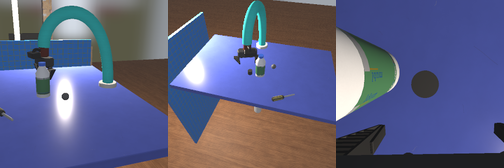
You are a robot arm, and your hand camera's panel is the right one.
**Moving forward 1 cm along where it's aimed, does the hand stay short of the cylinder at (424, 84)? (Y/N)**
Y.

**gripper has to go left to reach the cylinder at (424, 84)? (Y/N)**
Y.

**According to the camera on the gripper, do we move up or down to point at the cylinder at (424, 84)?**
up

